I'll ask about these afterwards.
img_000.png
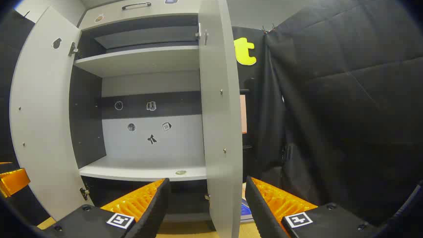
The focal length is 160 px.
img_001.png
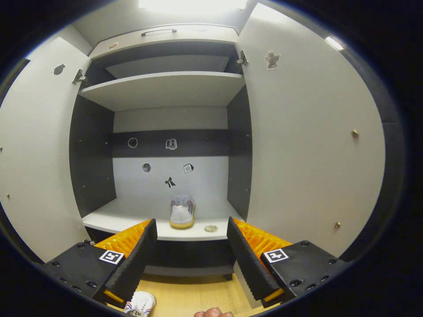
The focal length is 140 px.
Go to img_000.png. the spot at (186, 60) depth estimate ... 57 cm
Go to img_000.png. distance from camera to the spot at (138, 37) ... 56 cm
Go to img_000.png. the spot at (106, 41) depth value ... 53 cm
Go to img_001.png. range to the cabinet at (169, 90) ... 38 cm
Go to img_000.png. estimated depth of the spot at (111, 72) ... 57 cm
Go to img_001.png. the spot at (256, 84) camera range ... 28 cm
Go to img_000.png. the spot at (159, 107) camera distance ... 69 cm
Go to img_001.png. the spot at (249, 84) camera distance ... 31 cm
